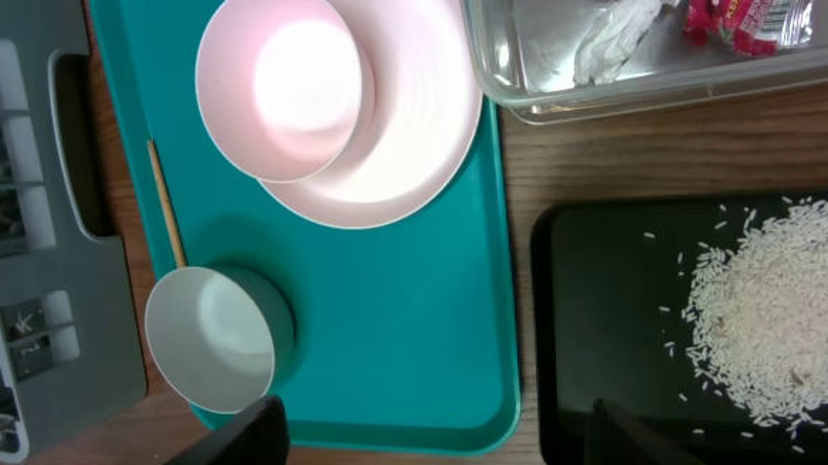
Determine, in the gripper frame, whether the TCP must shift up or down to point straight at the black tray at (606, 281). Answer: Move down.
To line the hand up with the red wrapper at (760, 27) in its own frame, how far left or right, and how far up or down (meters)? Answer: It's 0.164 m right and 0.080 m up.
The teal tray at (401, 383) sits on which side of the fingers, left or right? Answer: For the teal tray at (401, 383), it's left.
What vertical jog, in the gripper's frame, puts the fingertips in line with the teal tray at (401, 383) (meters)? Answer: Move 0.174 m down.
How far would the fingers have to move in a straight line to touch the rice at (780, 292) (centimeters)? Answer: I'd put it at 27.1 cm.
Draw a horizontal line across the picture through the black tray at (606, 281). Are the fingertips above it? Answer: Nope.
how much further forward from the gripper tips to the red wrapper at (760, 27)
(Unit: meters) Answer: 0.187 m along the approach axis.
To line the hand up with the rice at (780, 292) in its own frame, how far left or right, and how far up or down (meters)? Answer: Move 0.205 m right and 0.063 m down.
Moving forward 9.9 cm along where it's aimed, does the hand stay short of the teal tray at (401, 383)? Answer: yep
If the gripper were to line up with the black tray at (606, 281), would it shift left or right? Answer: From what I can see, right.
